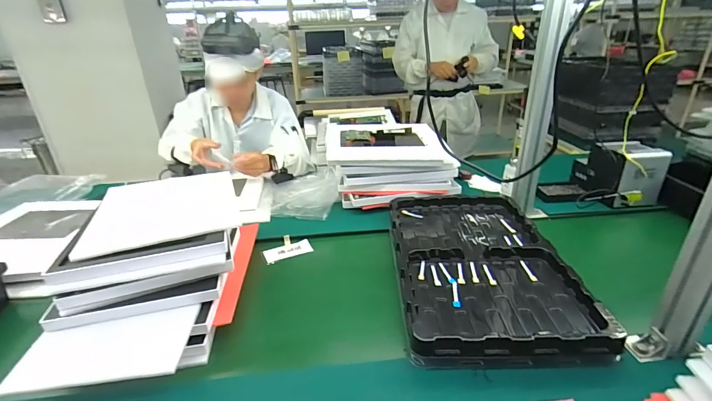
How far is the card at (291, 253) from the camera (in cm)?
84.2
